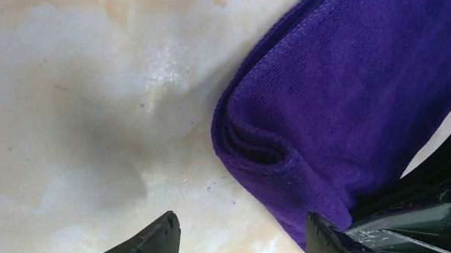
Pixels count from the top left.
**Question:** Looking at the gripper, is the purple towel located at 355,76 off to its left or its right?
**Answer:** right

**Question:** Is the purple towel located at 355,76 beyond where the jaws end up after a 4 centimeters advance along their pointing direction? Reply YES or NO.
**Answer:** YES

